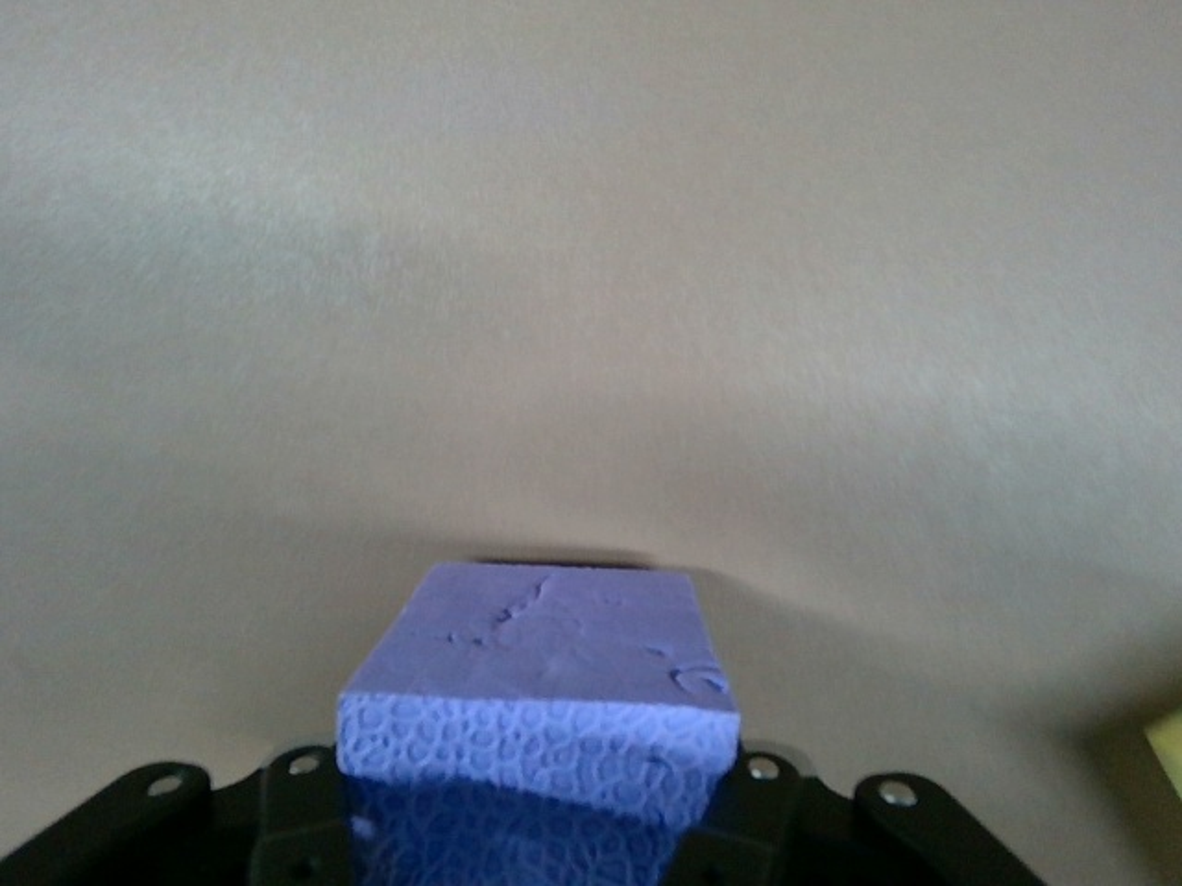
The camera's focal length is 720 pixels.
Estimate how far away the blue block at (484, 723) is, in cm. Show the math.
True size ≈ 6.2 cm
Endpoints: (338, 723), (737, 723)
Size in the image = 737 − 338 = 399 px
Depth = focal length × true size ÷ size in the image = 720 × 6.2 ÷ 399 = 11.2 cm
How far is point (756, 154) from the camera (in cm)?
16.9
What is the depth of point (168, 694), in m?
0.187
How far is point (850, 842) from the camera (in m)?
0.103
